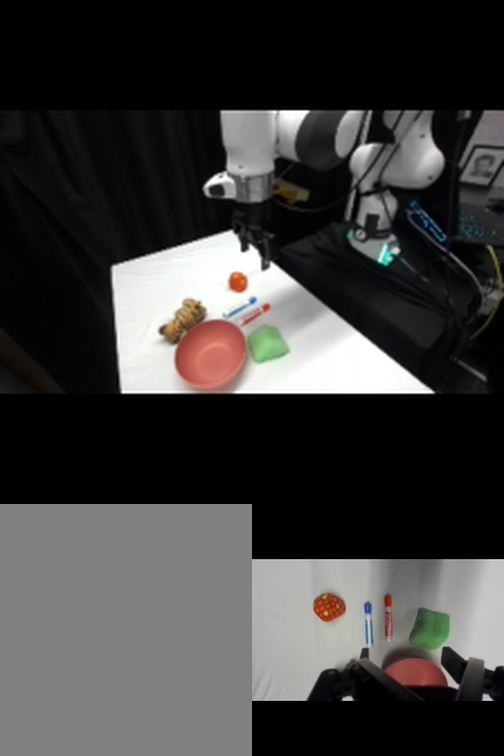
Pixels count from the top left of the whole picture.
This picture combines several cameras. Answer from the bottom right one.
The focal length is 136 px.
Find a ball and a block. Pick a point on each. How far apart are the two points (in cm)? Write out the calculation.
Ball: at (328, 606), depth ≈ 31.9 cm
Block: at (430, 628), depth ≈ 32.6 cm
Gap in the image plane ≈ 24.5 cm
Depth gap = 32.6 - 31.9 = 0.7 cm
Distance = √(gap in the image plane² + depth gap²) = √(24.5² + 0.7²) = 24.5 cm
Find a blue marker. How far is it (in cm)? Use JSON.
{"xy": [368, 623], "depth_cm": 36.2}
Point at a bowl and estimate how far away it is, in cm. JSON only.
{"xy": [415, 673], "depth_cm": 39.8}
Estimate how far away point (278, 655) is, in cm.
41.6
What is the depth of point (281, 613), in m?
0.383
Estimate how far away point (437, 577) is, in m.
0.337
